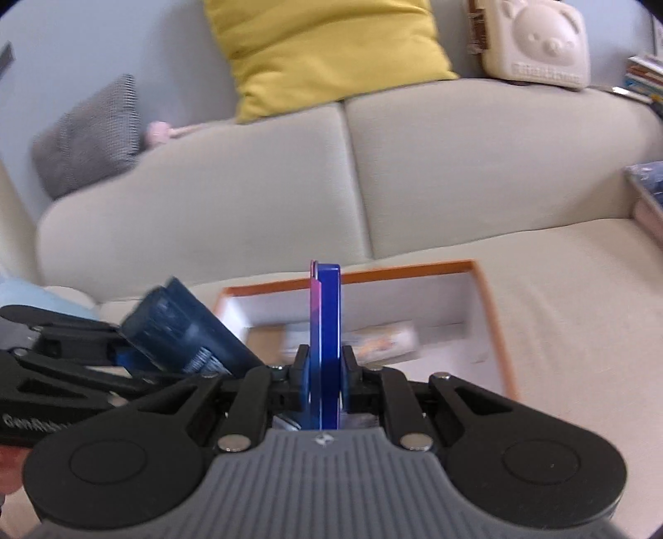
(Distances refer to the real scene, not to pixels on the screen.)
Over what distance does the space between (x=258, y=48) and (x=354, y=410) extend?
0.595 m

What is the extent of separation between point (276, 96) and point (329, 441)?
1.797 ft

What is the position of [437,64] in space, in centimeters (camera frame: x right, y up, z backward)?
(17.3, 34.9, -39.2)

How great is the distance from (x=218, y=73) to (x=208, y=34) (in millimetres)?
100

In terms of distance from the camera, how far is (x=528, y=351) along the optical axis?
12.93 inches

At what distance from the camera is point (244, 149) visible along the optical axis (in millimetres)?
514

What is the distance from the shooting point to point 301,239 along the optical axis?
0.572 metres

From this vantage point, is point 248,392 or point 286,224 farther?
point 286,224

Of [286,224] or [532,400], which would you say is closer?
[532,400]

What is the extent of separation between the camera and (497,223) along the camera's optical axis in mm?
472

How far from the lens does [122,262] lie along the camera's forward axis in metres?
0.603

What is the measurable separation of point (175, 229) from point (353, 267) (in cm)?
37.5

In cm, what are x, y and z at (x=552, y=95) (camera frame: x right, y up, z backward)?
(36.3, 30.0, -34.0)

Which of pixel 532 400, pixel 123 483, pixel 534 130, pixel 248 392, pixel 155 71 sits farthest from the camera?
pixel 155 71

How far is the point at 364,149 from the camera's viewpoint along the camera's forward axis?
472mm

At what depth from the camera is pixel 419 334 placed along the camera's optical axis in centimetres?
38.6

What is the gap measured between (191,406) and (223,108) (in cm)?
67.4

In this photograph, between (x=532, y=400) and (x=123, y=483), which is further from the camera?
(x=532, y=400)

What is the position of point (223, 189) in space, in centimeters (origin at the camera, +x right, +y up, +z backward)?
(-20.5, 17.1, -54.8)

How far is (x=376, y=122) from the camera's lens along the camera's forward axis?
45.0 centimetres

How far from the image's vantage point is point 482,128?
0.396 meters

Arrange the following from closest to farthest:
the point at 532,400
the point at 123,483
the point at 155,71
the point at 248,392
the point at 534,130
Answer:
the point at 123,483 < the point at 248,392 < the point at 532,400 < the point at 534,130 < the point at 155,71

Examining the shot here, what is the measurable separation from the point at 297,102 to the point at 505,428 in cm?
54.3
